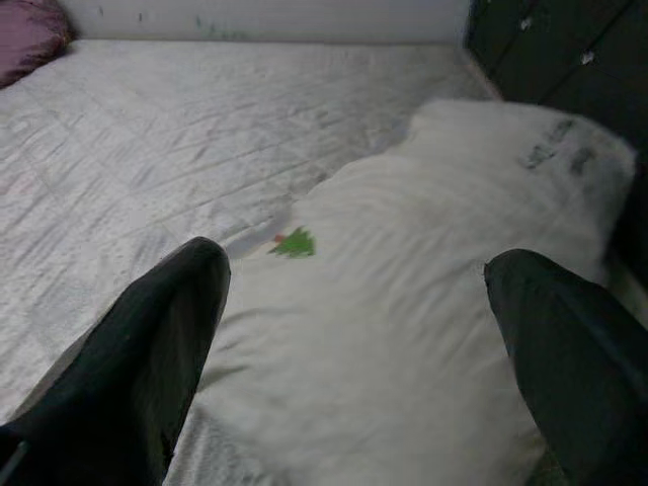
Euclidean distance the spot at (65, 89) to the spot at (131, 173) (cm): 50
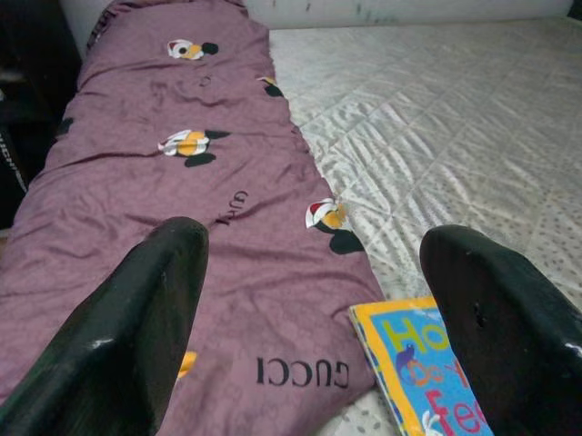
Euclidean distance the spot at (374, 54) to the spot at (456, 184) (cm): 66
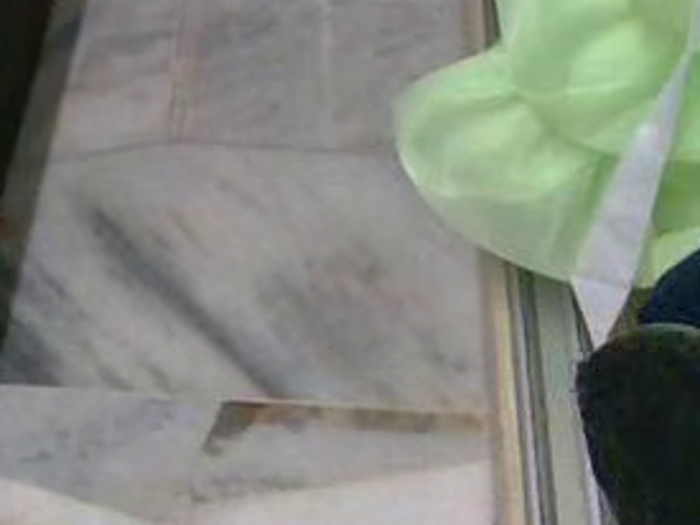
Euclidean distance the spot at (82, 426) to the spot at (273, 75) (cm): 43
